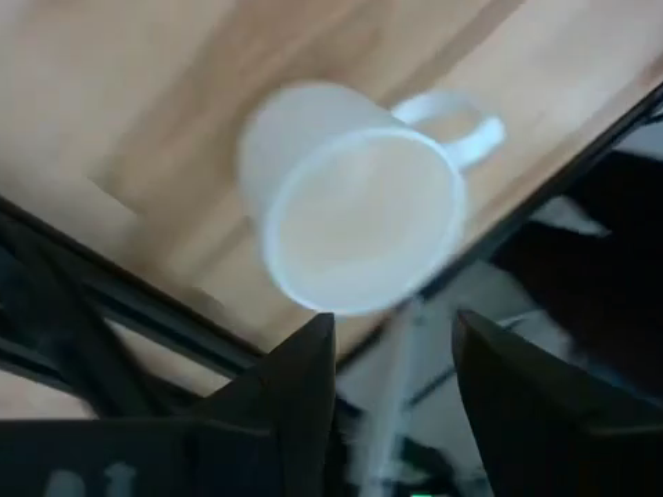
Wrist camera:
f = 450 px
pixel (224, 323) depth beyond pixel (47, 131): 10 cm
which farther pixel (352, 211) or pixel (485, 413): pixel (352, 211)
viewer distance to pixel (513, 398): 7 cm
pixel (134, 338) distance from viewpoint: 28 cm
depth reading for pixel (540, 471): 6 cm
pixel (134, 338) to pixel (47, 131) dist: 13 cm
real distance pixel (352, 211) to pixel (540, 471): 22 cm
